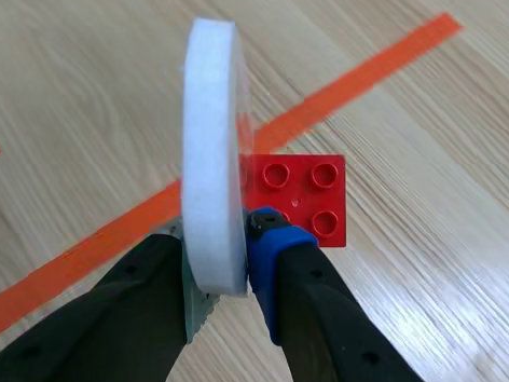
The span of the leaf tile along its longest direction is 6 centimeters.
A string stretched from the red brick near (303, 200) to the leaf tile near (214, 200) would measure 7 centimeters.
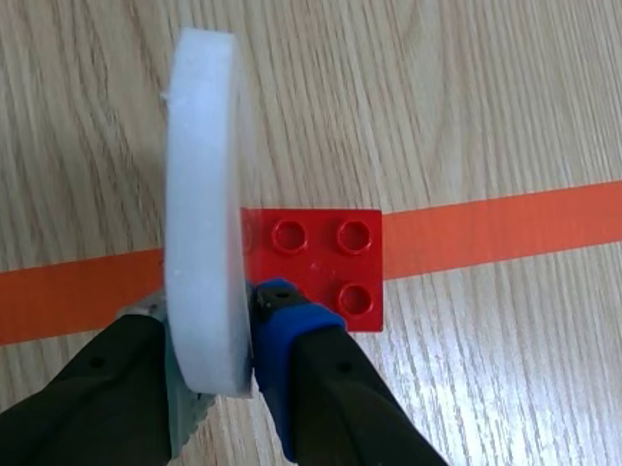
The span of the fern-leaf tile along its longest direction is 6 centimeters.
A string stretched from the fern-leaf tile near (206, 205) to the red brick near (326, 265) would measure 8 centimeters.
